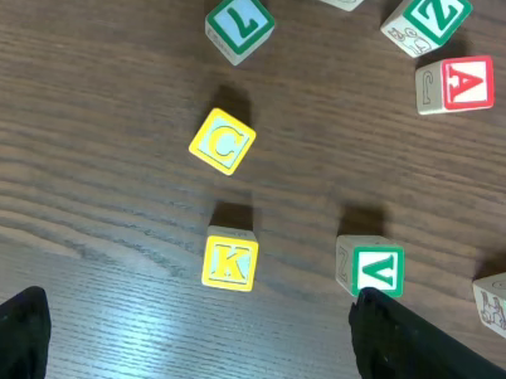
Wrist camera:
With y measured upward from the image's bottom edge, is the y of the yellow cube at column 225, row 136 less than the y of the block at column 422, row 25?
yes
Cropping away the upper part of the picture bit by bit, which of the yellow cube at column 225, row 136 or the block at column 422, row 25 is the last to remain?
the yellow cube
If sunlight bounced off a mirror at the yellow cube at column 225, row 136 and landed on the block at column 422, row 25, which way in the frame would the reflected light travel, left or right?
right
Is it false that the block at column 422, row 25 sits right of the photo's centre?
no
